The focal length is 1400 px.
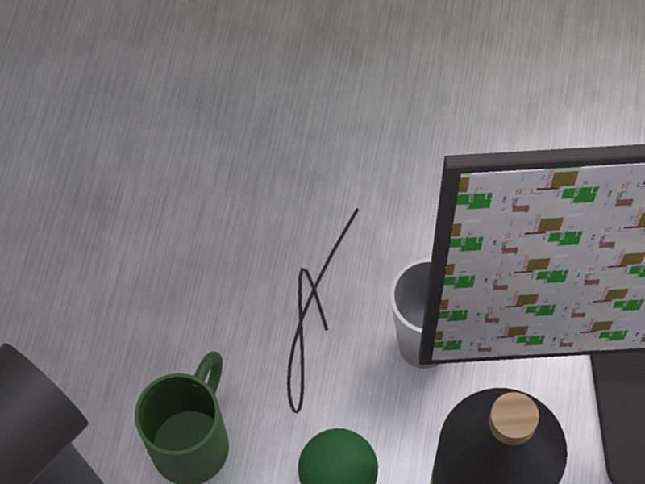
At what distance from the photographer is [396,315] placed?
1.125 m

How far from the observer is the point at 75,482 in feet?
2.182

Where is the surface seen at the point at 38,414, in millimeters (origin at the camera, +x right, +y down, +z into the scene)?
(-124, 75, 612)

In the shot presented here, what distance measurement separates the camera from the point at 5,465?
23.89 inches

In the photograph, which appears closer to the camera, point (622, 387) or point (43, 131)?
point (622, 387)

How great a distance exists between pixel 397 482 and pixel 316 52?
1.412ft

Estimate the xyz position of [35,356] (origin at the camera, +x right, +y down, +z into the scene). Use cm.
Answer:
(-25.4, 10.1, 123.4)

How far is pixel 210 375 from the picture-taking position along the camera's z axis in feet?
3.895

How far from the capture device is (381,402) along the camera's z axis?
121.0cm

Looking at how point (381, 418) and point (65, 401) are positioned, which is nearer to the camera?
point (65, 401)

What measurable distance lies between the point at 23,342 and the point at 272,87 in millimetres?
337

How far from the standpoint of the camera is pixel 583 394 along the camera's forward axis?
1210 mm

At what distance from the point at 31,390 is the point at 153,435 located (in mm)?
587

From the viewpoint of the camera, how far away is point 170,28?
4.497ft

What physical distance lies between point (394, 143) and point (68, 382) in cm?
37.2

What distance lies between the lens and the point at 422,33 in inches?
53.66

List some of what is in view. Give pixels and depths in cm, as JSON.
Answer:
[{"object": "ball", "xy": [338, 459], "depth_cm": 112.2}]
